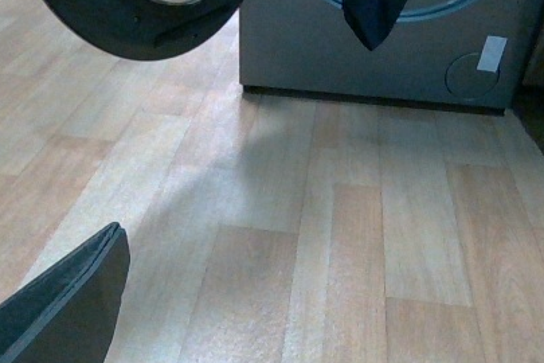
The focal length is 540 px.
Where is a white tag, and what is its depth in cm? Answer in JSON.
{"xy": [493, 51], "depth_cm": 108.5}
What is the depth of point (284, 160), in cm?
101.7
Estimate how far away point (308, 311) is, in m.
0.735
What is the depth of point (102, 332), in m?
0.091
